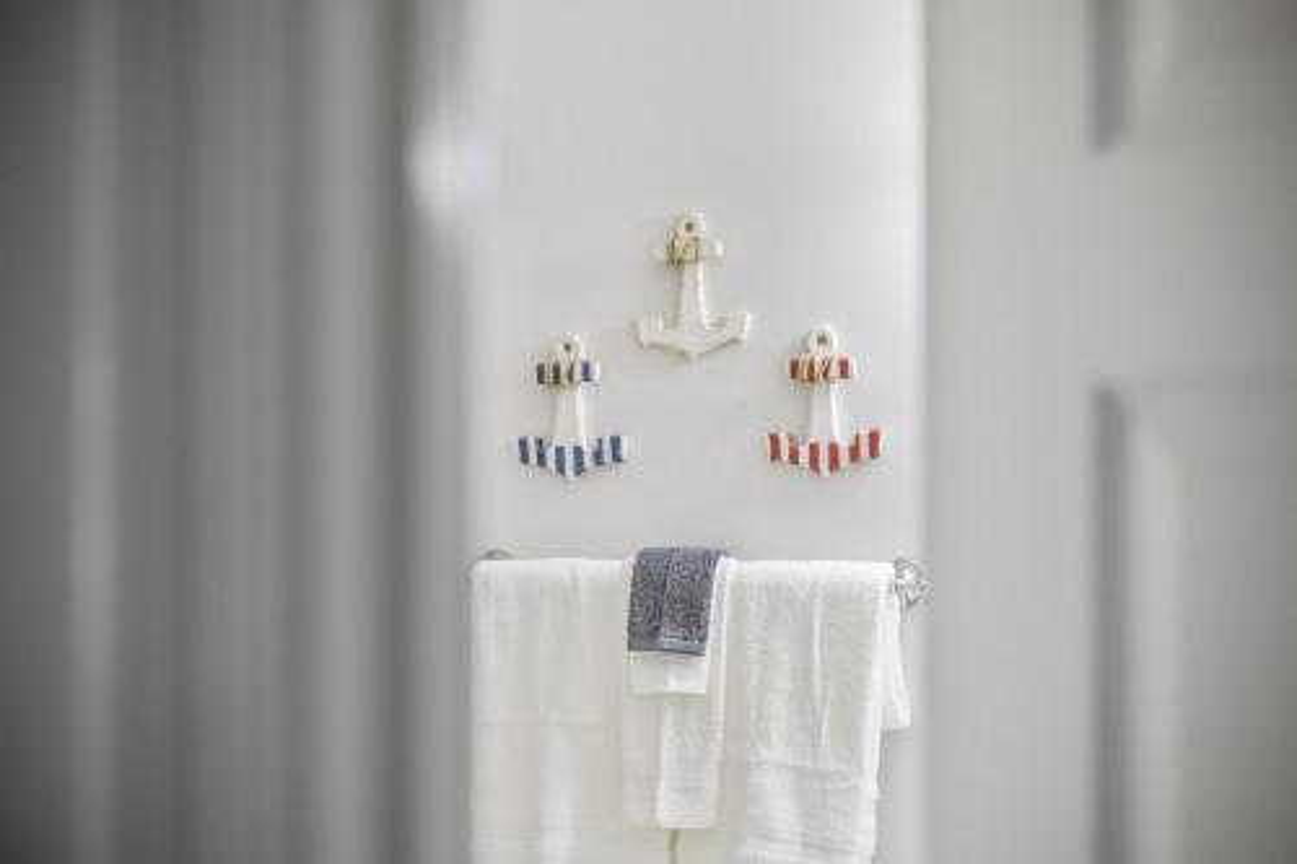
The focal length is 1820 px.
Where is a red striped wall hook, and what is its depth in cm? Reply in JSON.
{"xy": [823, 413], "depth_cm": 258.4}
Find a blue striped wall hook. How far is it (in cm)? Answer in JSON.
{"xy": [569, 416], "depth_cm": 269.1}
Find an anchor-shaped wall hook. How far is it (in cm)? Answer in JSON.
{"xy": [693, 297], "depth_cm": 264.0}
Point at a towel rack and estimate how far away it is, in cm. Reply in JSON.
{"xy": [901, 582], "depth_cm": 254.5}
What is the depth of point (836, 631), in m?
2.504
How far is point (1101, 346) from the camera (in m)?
2.570
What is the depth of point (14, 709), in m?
1.893
